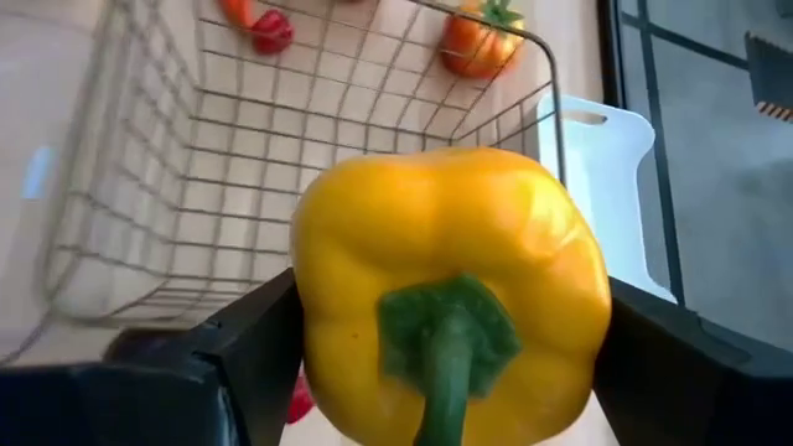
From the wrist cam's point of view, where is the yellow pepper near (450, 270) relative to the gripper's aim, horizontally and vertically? right 0.0 cm, up 1.9 cm
